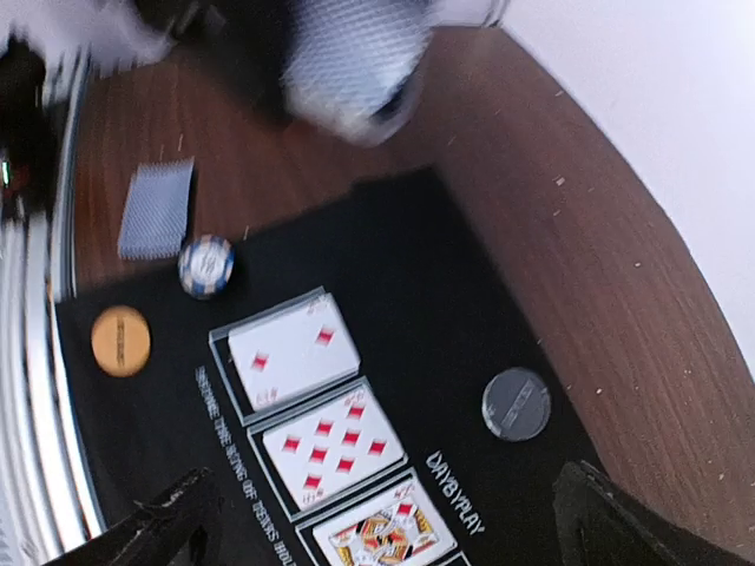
How far should the hand move laterally to line up with the card at (x=339, y=442)? Tell me briefly.
It's 1.3 inches left.
Still short of the card at (x=339, y=442) after the jaws advance 3.4 inches straight ahead? Write 1 for yes and 0 for no.
1
